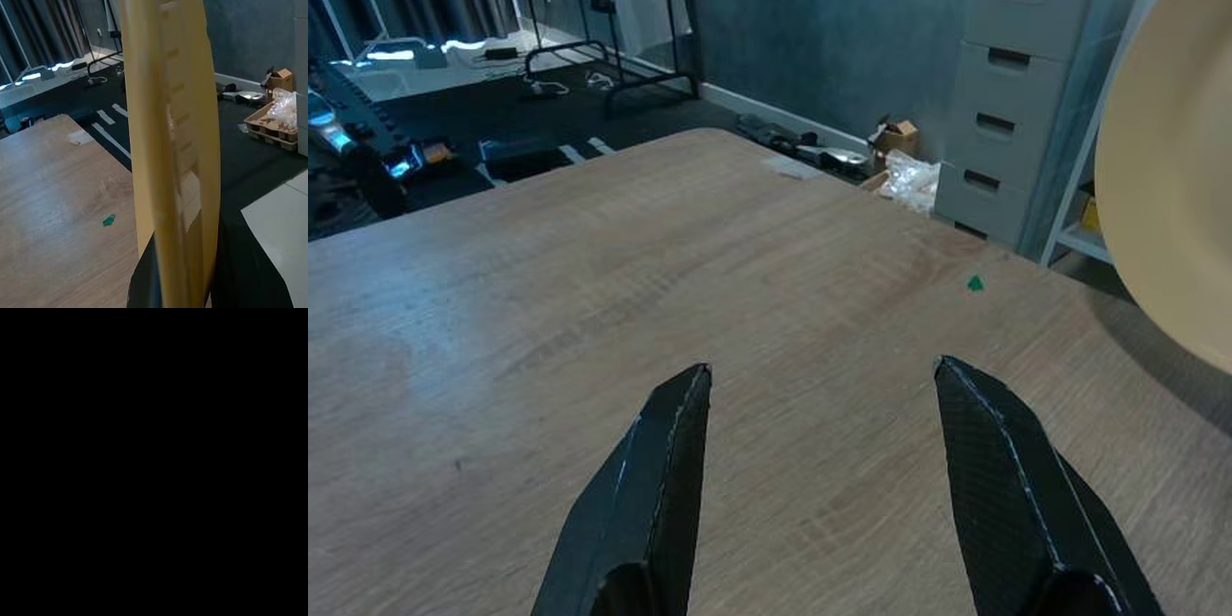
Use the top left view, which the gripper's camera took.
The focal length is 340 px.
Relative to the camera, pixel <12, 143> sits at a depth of 21.5 in.
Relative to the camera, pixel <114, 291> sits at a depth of 9.5 in.
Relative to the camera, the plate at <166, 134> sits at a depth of 2.8 in.
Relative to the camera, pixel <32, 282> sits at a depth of 10.7 in.
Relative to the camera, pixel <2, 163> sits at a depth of 19.4 in.
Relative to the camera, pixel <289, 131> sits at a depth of 60.9 in.
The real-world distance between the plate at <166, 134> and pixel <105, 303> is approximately 7.9 in.
